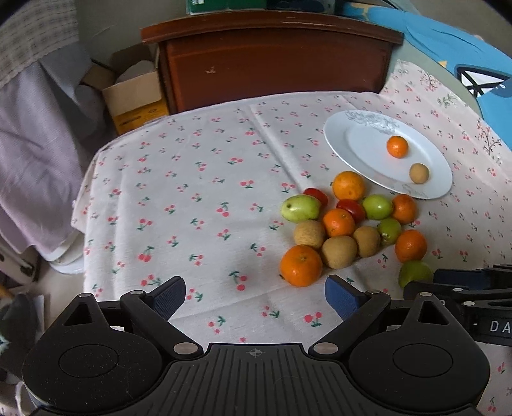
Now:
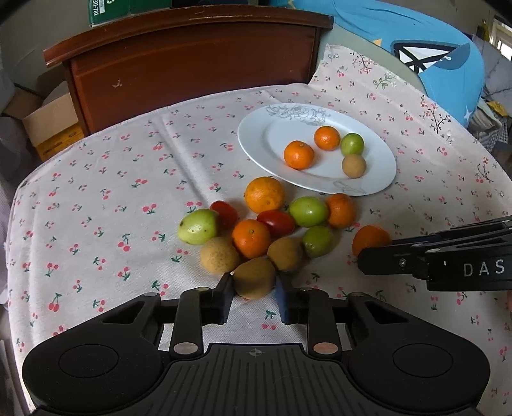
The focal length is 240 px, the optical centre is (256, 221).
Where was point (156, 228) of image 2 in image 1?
[254, 200]
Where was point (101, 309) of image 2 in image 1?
[198, 264]
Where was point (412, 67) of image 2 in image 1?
[471, 91]
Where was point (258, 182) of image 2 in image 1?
[345, 175]
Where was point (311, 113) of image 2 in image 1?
[383, 122]
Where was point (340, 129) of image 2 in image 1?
[408, 140]
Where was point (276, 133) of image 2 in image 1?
[355, 136]
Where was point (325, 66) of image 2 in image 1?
[395, 79]
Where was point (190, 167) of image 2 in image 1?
[282, 154]
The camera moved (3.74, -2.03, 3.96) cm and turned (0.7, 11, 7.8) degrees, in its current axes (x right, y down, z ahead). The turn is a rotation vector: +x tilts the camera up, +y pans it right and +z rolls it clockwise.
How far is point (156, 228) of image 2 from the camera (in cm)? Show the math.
Match in image 1: (254, 200)
Lens distortion: too large to triangulate
Depth by eye ≈ 19.9 cm
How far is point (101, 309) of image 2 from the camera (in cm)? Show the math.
Match in image 1: (198, 264)
Lens distortion: too large to triangulate
Depth by eye ≈ 14.5 cm
